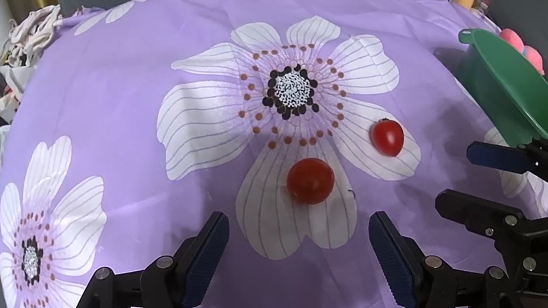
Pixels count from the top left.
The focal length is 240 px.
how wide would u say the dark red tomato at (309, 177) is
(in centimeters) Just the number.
3.2

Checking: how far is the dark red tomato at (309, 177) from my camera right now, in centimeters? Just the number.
15.0

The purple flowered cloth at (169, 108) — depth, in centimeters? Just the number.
15.6

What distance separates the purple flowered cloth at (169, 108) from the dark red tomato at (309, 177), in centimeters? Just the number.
11.6

